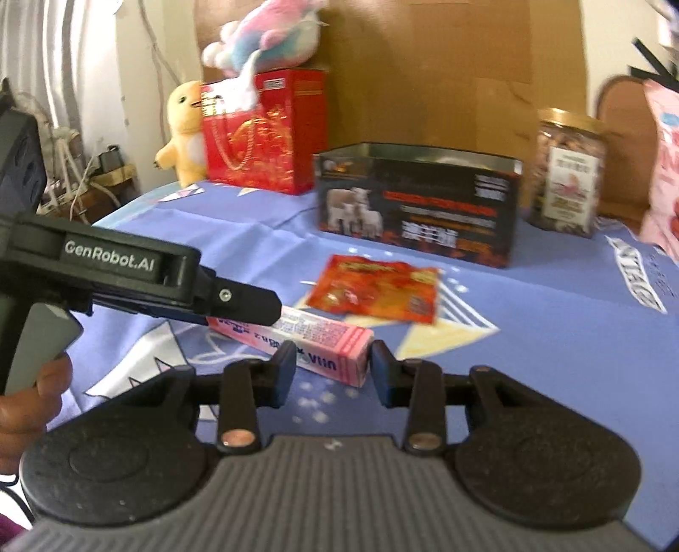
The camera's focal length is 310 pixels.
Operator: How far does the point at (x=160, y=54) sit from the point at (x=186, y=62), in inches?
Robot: 3.9 in
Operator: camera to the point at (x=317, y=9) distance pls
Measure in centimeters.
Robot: 36.6 cm
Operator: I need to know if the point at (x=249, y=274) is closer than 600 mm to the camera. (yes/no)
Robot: Yes
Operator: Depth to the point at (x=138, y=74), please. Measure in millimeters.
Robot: 555 mm
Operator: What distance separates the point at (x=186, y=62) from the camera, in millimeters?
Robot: 575 mm
